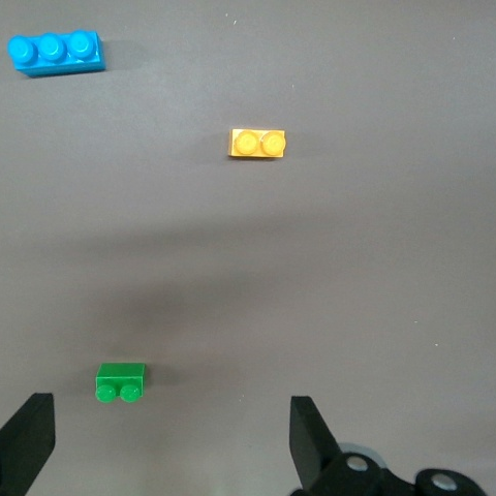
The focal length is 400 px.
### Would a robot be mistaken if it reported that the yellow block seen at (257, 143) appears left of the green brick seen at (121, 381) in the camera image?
yes

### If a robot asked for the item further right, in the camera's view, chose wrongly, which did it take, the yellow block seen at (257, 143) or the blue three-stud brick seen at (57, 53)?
the blue three-stud brick

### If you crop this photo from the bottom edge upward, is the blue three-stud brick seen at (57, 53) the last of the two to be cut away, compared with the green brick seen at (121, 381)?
yes

